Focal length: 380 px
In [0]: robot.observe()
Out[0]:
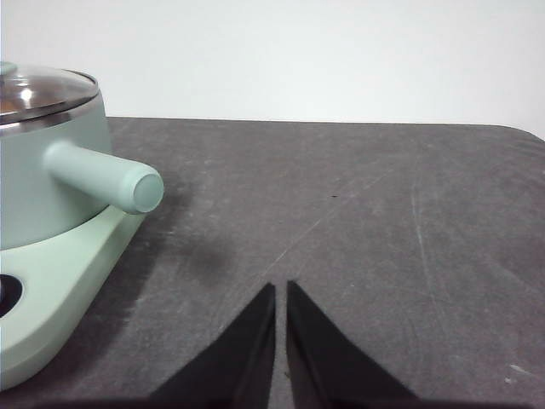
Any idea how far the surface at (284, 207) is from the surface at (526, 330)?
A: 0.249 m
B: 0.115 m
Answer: A
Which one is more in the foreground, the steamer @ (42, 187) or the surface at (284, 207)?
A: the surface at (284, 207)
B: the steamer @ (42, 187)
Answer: B
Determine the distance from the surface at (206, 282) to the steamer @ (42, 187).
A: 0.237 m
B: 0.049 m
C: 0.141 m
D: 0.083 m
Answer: C
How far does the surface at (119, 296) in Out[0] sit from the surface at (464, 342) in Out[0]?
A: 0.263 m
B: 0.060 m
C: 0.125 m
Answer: A
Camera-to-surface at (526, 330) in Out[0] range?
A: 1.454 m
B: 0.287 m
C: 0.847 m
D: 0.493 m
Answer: B
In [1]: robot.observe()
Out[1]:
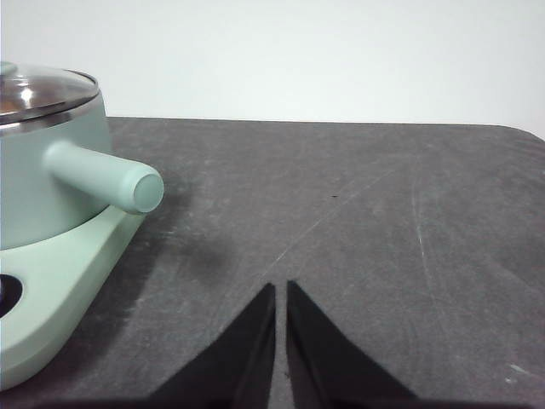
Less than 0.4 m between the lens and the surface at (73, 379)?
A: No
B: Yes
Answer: B
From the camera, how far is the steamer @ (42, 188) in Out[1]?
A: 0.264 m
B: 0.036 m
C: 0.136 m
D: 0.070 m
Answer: A
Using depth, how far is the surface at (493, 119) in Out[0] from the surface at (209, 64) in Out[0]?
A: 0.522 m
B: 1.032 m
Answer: A
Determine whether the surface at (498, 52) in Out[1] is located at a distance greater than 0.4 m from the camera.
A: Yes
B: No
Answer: A
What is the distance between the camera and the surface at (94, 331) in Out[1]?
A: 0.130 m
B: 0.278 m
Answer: B
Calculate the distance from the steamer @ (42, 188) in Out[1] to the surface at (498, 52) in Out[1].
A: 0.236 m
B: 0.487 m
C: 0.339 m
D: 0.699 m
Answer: D
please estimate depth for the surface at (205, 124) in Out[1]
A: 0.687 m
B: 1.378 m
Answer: A
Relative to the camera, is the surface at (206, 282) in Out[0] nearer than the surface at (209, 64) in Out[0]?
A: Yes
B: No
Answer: A
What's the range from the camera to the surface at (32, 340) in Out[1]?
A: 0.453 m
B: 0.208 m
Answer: B
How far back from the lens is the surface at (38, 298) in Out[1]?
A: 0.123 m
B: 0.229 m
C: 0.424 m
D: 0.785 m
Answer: B
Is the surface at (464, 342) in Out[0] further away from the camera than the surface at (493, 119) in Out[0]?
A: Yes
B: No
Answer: B
